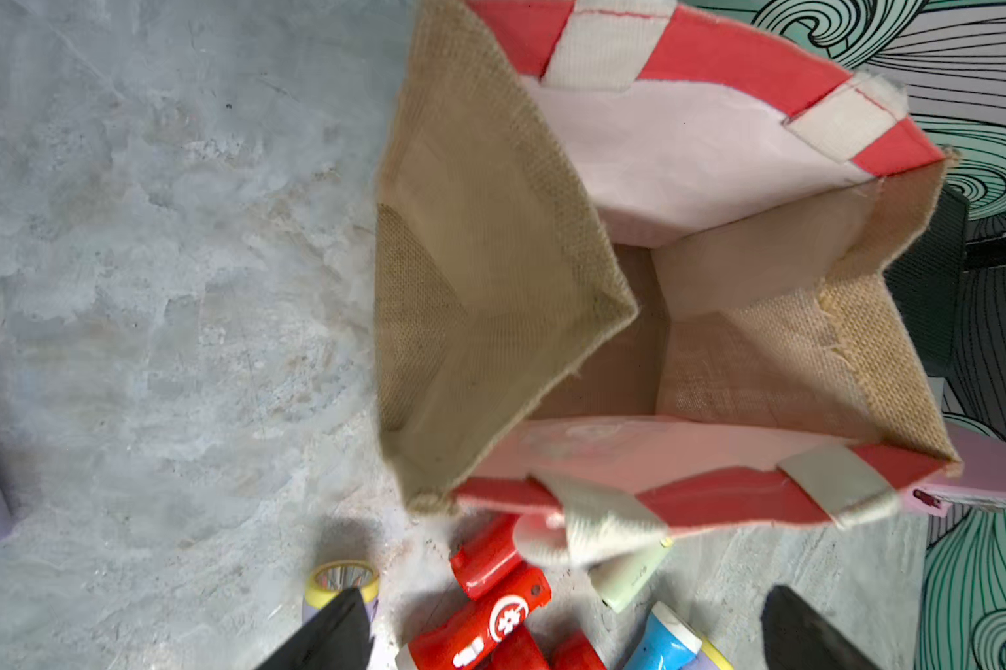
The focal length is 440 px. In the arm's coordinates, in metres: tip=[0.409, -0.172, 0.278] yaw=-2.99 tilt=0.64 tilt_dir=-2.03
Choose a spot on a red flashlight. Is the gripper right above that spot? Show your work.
Red flashlight: at (438, 659)
Spot straight below the gripper: (427, 438)
Offset right in the picture ≈ 0.005 m
Offset up in the picture ≈ -0.138 m
Picture right, in the arm's axes = (cos(yaw), sin(yaw)) = (cos(-2.99), sin(-2.99)) = (-0.989, -0.151)
Picture up, in the arm's axes = (-sin(yaw), cos(yaw)) = (0.151, -0.989)
Move = offset right × picture right + offset up × picture up = 0.005 × (-0.989, -0.151) + (-0.138) × (0.151, -0.989) = (-0.026, 0.136) m
New position = tip + move = (0.409, -0.172) + (-0.026, 0.136) = (0.383, -0.036) m
Length of the move = √((-0.026)² + 0.136²) = 0.138 m
Lined up (within 0.02 m)? 0.138 ≥ 0.02, so no
